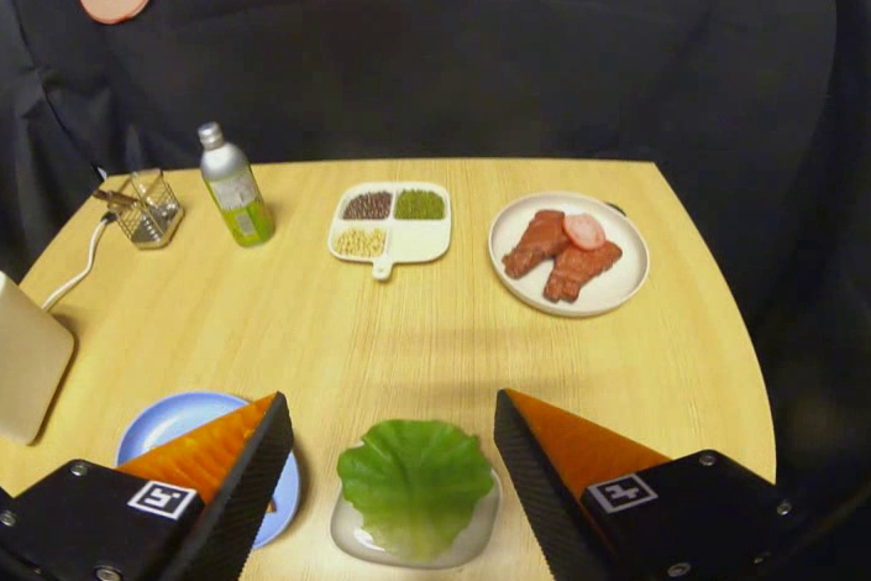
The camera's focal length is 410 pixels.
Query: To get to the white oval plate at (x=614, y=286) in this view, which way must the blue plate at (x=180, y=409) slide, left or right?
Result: Right.
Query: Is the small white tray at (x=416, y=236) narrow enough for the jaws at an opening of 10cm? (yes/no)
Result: No.
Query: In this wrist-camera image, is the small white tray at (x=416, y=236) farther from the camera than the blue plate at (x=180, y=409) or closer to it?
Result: Farther.
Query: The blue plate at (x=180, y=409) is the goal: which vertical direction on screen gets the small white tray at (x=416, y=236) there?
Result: Down.
